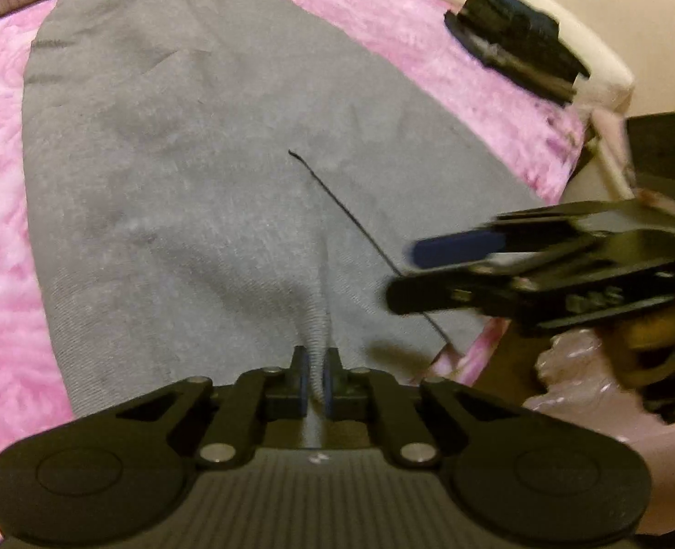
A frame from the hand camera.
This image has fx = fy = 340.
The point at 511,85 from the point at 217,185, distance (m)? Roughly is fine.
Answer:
Approximately 0.75 meters.
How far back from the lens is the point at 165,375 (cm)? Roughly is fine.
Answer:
Approximately 15 centimeters.
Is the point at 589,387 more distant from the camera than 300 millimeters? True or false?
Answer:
True.
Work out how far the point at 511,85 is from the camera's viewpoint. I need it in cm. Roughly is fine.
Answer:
Approximately 63 centimeters.
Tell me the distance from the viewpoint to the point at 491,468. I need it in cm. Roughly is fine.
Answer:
Approximately 6 centimeters.
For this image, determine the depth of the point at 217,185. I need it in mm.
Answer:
Approximately 206 millimeters.
